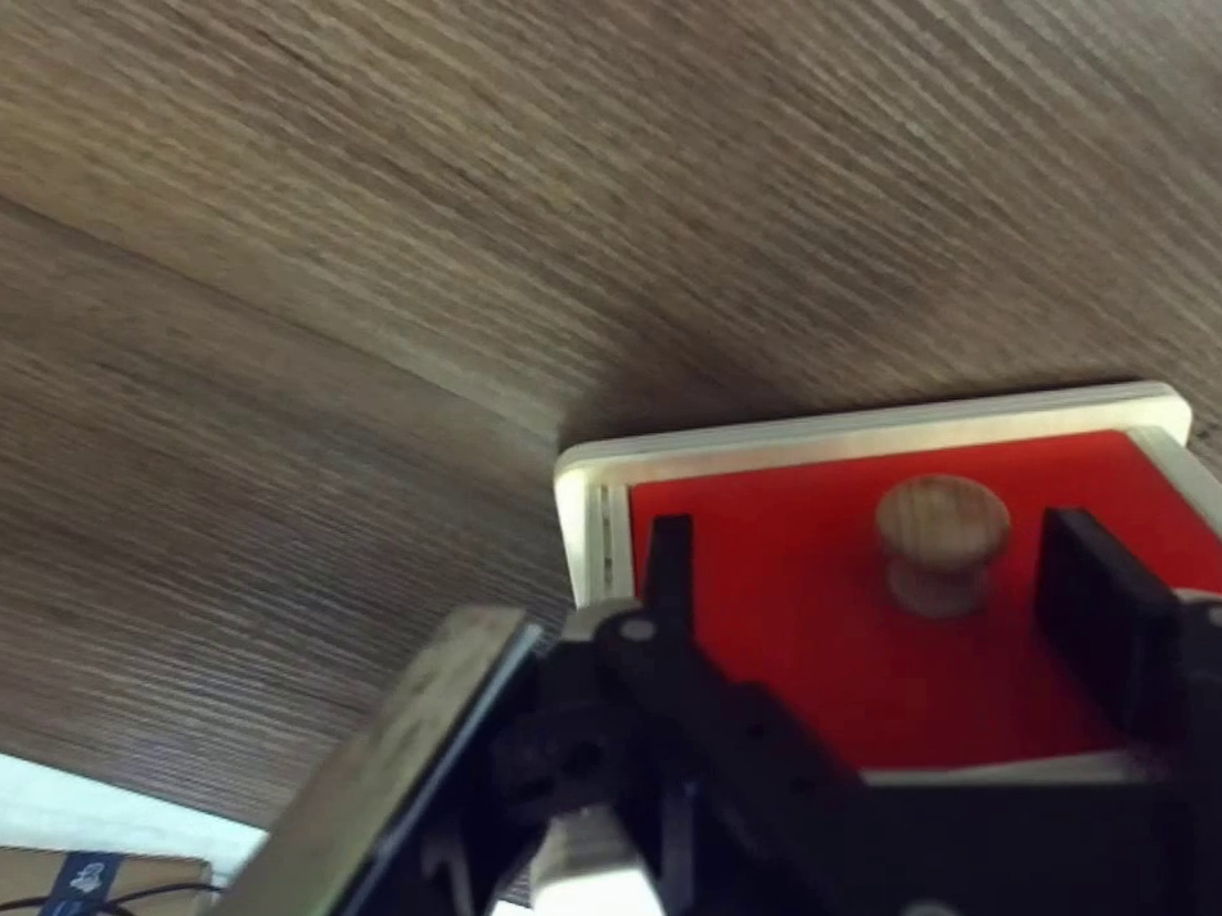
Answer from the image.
Q1. How wide do my fingers need to spread to hold the wooden knob? No need to be exact.
A1. 2 centimetres.

Q2. Which is more close to camera, the wooden knob or the cardboard box?
Options: the wooden knob | the cardboard box
A2. the wooden knob

Q3. What's the range from the camera to the orange drawer?
Options: 17 centimetres | 26 centimetres
A3. 17 centimetres

